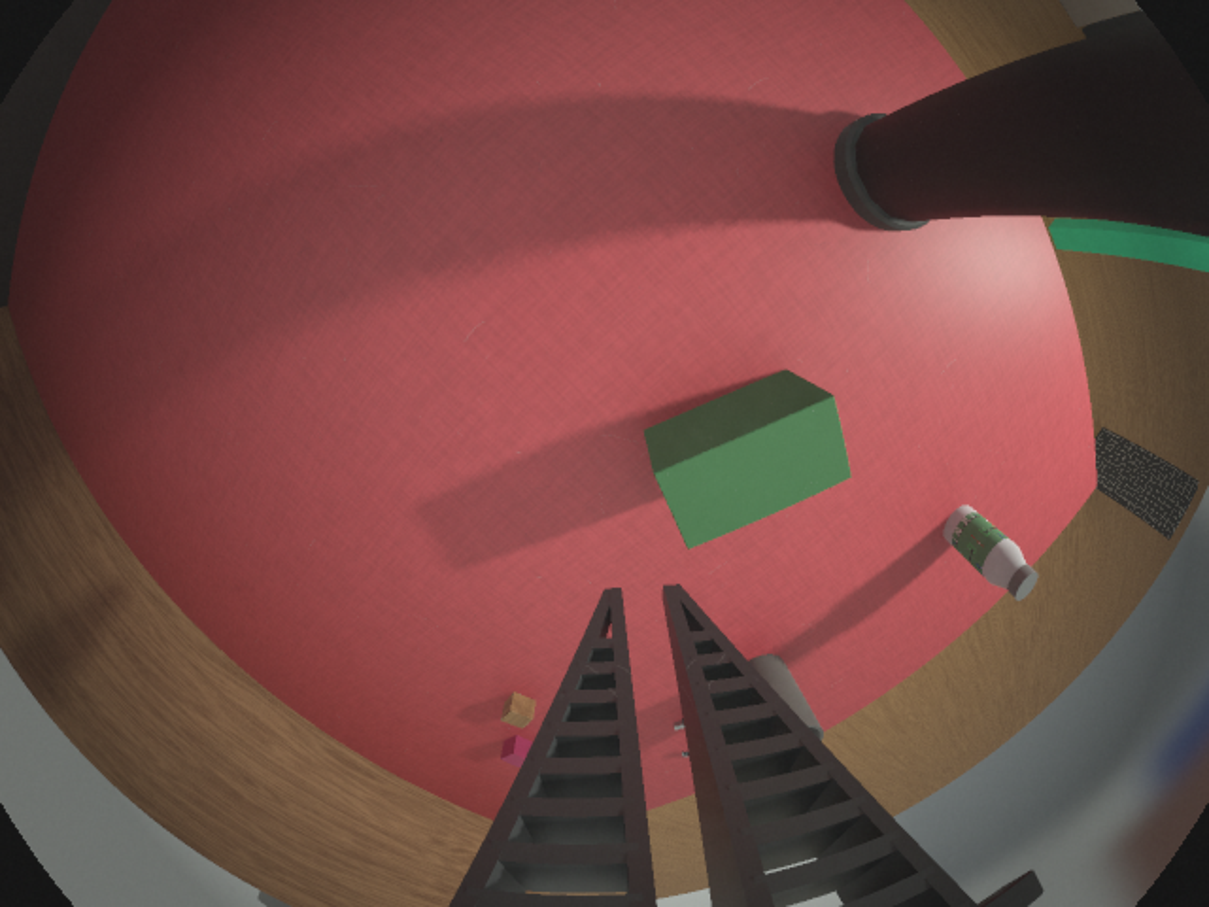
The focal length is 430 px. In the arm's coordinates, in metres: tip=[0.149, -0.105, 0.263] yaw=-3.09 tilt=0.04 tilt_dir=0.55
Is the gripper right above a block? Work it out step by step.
Block: pixel (747, 456)
Spot straight below the gripper: (621, 398)
Gap right in the image ≈ 0.066 m
Gap up in the image ≈ -0.014 m
Image right, in the arm's axes = (cos(yaw), sin(yaw)) = (cos(-3.09), sin(-3.09)) = (-0.999, -0.052)
Image up, in the arm's axes = (-sin(yaw), cos(yaw)) = (0.052, -0.999)
Move = gap right × image right + gap up × image up = 0.066 × (-0.999, -0.052) + (-0.014) × (0.052, -0.999) = (-0.067, 0.011) m
Goal = tip + move = (0.149, -0.105) + (-0.067, 0.011) = (0.082, -0.094) m
Length of the move = √((-0.067)² + 0.011²) = 0.068 m
Lined up (within 0.02 m)? 0.068 ≥ 0.02, so no
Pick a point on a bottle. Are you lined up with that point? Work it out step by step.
Bottle: pixel (990, 552)
Spot straight below the gripper: (621, 398)
Gap right in the image ≈ 0.327 m
Gap up in the image ≈ -0.117 m
Image right, in the arm's axes = (cos(yaw), sin(yaw)) = (cos(-3.09), sin(-3.09)) = (-0.999, -0.052)
Image up, in the arm's axes = (-sin(yaw), cos(yaw)) = (0.052, -0.999)
Move = gap right × image right + gap up × image up = 0.327 × (-0.999, -0.052) + (-0.117) × (0.052, -0.999) = (-0.333, 0.100) m
Goal = tip + move = (0.149, -0.105) + (-0.333, 0.100) = (-0.184, -0.005) m
Length of the move = √((-0.333)² + 0.100²) = 0.348 m
Lined up (within 0.02 m)? 0.348 ≥ 0.02, so no
